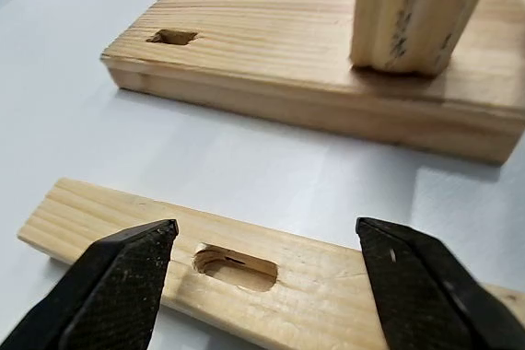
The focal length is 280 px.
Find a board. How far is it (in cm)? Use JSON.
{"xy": [291, 293], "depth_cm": 9.8}
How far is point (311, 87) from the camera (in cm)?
14.1
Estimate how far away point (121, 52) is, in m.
0.206
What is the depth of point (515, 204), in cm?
11.4
